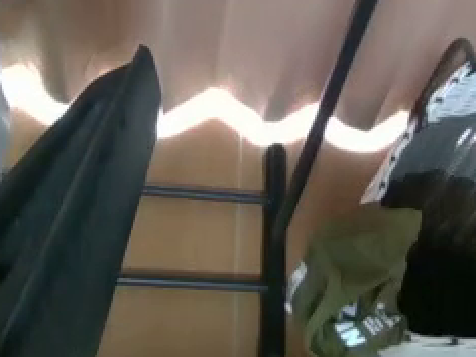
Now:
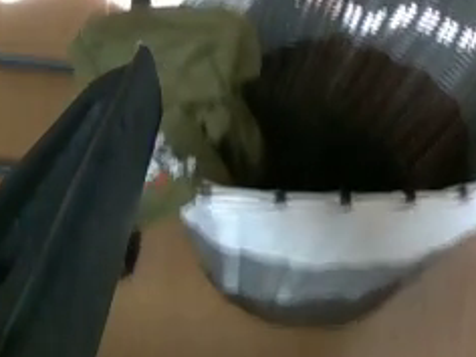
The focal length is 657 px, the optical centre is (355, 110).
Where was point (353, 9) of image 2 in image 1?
[450, 149]
